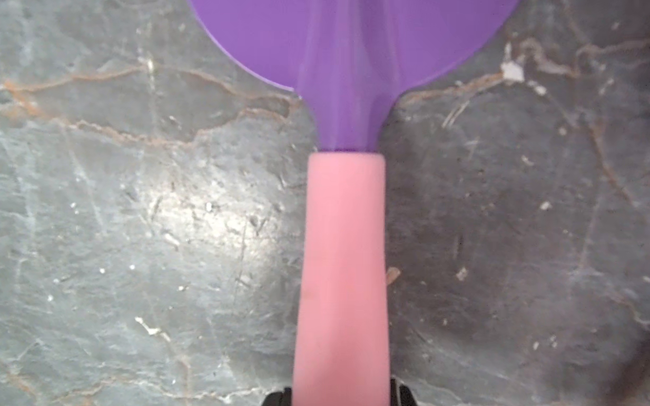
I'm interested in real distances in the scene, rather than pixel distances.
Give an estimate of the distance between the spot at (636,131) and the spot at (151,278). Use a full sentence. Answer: The distance from the spot at (636,131) to the spot at (151,278) is 5.1in.
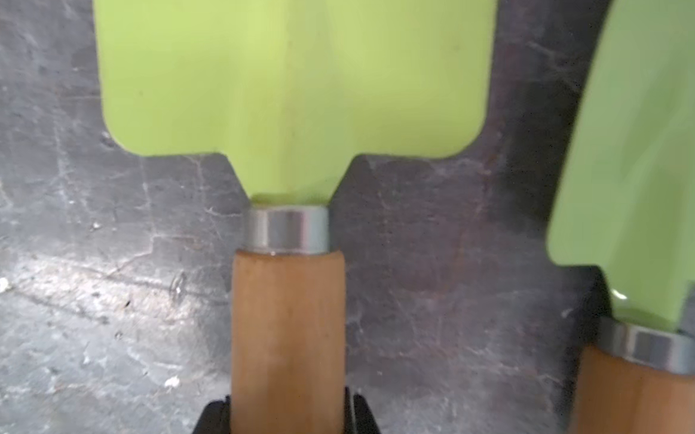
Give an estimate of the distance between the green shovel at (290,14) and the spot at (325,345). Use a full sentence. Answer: The distance from the green shovel at (290,14) to the spot at (325,345) is 2.4in.
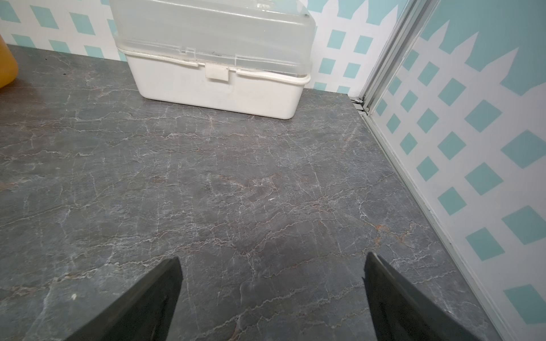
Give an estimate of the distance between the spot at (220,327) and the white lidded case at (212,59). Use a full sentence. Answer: The distance from the spot at (220,327) to the white lidded case at (212,59) is 10.8in.
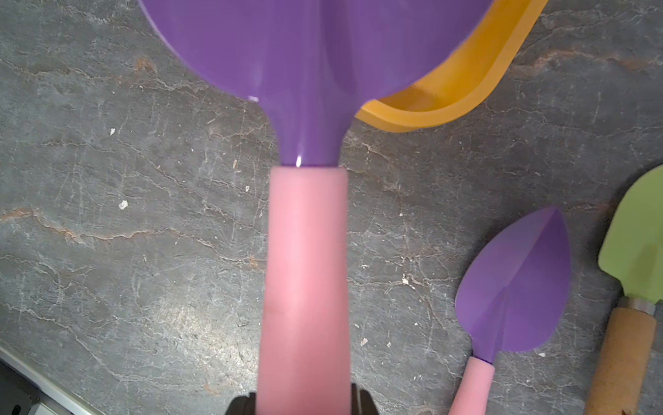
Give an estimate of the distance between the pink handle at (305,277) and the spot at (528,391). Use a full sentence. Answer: The distance from the pink handle at (305,277) to the spot at (528,391) is 10.7in.
